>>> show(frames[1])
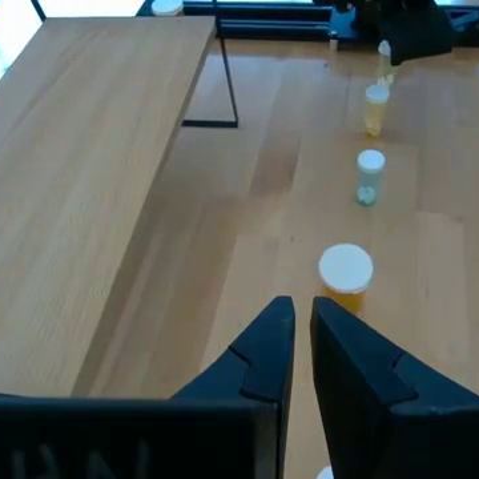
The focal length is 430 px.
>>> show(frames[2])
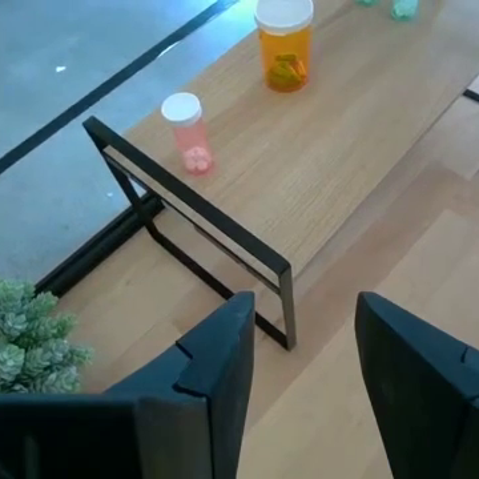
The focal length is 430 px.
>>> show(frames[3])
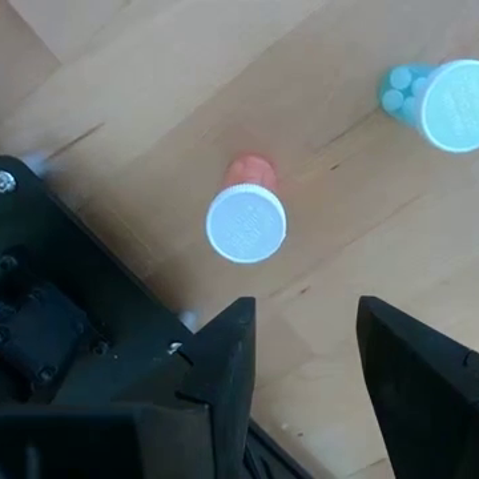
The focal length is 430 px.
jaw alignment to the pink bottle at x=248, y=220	0.6 inches left, 0.6 inches up
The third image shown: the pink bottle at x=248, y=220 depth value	5.5 inches
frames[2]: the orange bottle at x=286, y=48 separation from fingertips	11.0 inches
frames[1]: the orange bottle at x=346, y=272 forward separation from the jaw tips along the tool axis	9.3 inches
